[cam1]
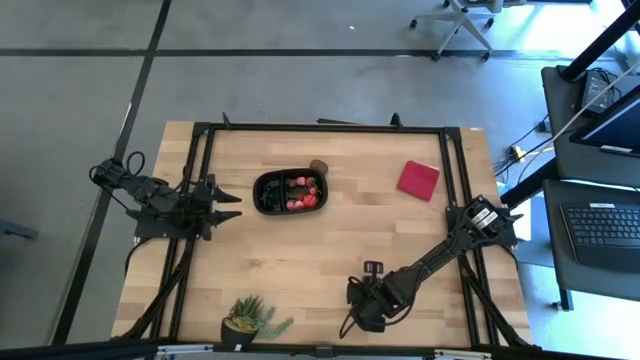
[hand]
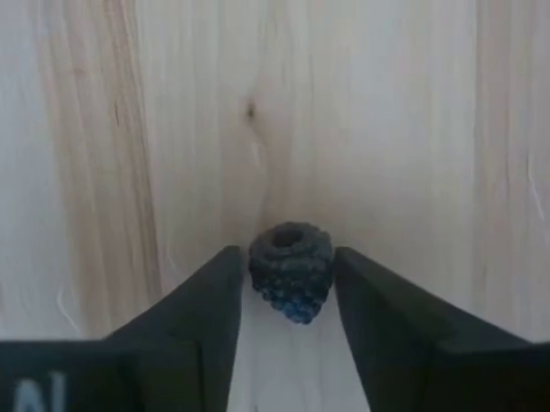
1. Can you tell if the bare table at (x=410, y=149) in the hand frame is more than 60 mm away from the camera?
Yes.
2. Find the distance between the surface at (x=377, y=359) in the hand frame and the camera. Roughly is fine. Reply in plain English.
Around 81 mm.
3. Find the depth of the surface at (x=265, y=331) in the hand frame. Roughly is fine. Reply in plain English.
Roughly 106 mm.
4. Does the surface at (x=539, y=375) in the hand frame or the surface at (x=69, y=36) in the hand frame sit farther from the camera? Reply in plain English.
The surface at (x=69, y=36) in the hand frame is more distant.
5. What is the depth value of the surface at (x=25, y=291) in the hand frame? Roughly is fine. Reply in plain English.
100 mm, roughly.
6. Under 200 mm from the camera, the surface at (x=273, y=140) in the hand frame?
Yes.
